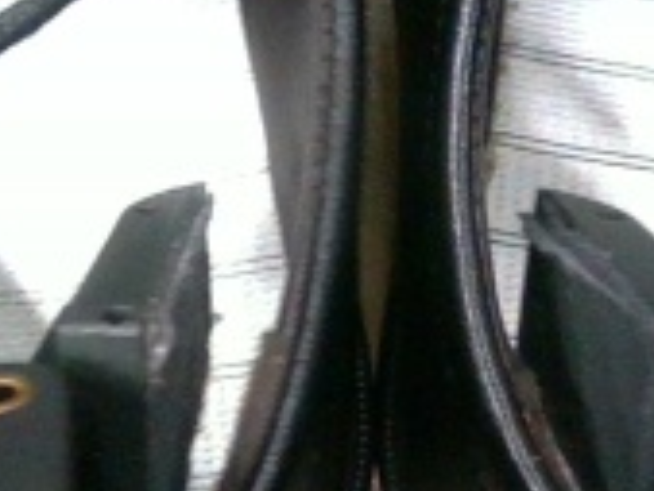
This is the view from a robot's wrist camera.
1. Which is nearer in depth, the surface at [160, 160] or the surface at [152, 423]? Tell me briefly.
The surface at [152, 423], it seems.
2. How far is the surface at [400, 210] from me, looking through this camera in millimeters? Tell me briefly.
Maybe 91 millimeters.
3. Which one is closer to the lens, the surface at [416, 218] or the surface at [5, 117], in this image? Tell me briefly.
The surface at [416, 218], I think.
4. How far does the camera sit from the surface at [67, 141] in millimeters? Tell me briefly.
Roughly 164 millimeters from the viewpoint.
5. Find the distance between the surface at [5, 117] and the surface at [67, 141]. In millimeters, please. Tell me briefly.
~14 millimeters
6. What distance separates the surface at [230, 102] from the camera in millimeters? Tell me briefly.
Its depth is about 164 millimeters.
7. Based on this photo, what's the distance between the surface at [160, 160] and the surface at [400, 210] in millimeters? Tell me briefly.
About 84 millimeters, straight-line.
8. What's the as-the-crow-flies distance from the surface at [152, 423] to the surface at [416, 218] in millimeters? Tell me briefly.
Estimated: 34 millimeters.
